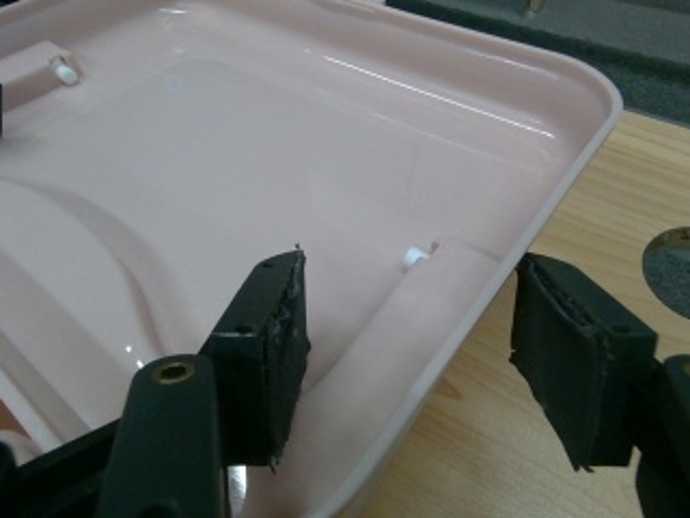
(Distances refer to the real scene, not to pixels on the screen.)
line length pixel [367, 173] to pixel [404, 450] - 0.105 m
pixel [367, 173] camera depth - 0.173 m
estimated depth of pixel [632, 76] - 1.058 m
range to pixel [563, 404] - 0.076 m
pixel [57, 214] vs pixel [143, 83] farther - pixel [143, 83]
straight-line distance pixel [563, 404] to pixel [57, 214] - 0.169 m
